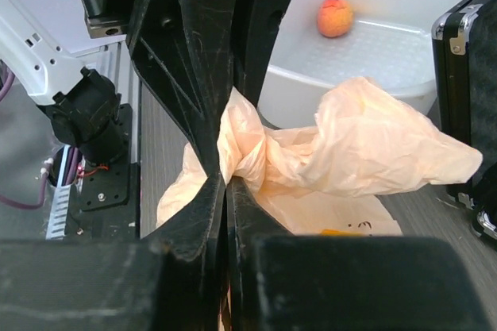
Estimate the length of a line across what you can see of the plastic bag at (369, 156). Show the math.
True span ≈ 8.6 cm
Endpoints: (220, 156), (481, 156)
Apparent span = 481 - 220 = 261 px
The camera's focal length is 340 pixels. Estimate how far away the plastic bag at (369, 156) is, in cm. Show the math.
Depth = focal length * true span / apparent span = 340 * 8.6 / 261 = 11.2 cm
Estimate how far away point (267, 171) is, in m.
0.139
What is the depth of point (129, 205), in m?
0.472
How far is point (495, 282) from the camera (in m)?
0.339
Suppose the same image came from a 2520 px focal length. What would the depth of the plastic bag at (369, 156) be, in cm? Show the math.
Depth = focal length * true span / apparent span = 2520 * 8.6 / 261 = 83.0 cm
